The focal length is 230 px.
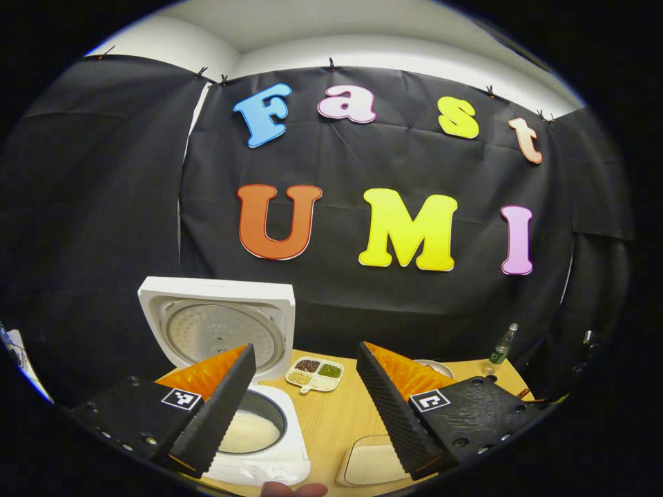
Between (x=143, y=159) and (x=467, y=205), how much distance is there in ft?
3.89

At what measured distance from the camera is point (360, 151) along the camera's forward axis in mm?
691

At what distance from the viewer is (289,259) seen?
0.73 metres

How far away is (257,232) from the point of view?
28.84 inches

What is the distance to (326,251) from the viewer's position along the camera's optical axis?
0.72 metres

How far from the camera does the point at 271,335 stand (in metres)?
0.30

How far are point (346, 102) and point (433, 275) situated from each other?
2.567 feet

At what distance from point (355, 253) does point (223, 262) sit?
0.48 meters

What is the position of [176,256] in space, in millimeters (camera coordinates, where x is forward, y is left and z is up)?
(717, 611, -33)

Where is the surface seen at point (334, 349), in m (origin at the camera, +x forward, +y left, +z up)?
(0.712, -0.017, -0.409)

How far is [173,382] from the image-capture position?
6.9cm

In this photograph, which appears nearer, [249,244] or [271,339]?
[271,339]

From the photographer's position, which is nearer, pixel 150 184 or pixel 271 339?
pixel 271 339

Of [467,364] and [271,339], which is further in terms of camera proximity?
[467,364]

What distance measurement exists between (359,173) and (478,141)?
1.723 feet

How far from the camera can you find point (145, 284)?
8.38 inches

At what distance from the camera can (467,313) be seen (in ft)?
2.16

